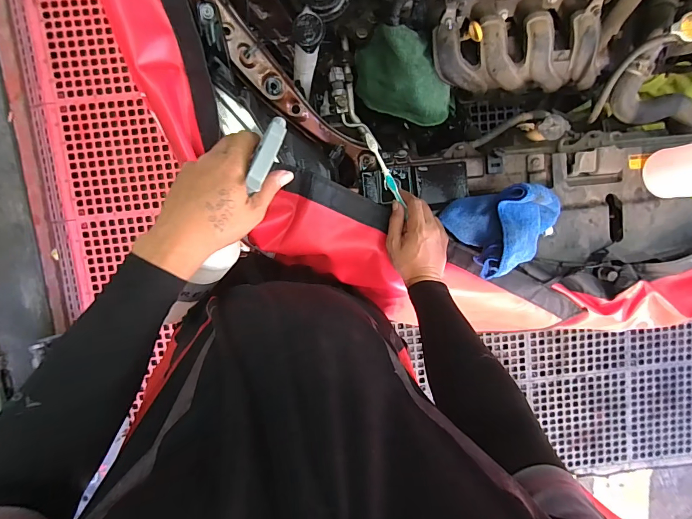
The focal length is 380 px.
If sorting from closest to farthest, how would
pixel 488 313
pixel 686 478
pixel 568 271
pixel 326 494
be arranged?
1. pixel 326 494
2. pixel 568 271
3. pixel 488 313
4. pixel 686 478

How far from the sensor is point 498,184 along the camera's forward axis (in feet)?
2.164

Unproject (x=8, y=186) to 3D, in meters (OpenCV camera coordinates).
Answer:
(-1.142, -0.249, 1.289)

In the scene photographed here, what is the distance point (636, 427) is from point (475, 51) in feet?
5.171

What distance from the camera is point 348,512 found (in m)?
0.219

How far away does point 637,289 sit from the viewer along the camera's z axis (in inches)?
23.64

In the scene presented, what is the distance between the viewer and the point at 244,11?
0.608 meters

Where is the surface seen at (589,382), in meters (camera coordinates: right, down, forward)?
(0.919, 0.462, 1.433)

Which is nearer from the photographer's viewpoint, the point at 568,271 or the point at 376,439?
the point at 376,439

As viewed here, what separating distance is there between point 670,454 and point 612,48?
155.6 cm

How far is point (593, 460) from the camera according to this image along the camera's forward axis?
4.849 feet

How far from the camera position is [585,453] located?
1.485 meters

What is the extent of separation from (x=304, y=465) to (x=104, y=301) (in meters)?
0.236

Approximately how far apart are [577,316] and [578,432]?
1143mm

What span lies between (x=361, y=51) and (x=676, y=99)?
56.6 cm

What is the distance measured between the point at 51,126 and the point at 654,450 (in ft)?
8.026

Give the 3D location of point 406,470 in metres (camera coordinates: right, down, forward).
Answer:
(0.041, 0.143, 0.262)

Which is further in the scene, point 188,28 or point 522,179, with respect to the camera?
point 522,179

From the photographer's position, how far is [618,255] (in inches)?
25.10

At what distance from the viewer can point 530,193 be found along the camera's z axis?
0.526m

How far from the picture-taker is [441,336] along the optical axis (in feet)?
1.615

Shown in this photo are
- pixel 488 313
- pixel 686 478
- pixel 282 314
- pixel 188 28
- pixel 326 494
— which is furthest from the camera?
pixel 686 478

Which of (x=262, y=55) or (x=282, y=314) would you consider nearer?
(x=282, y=314)
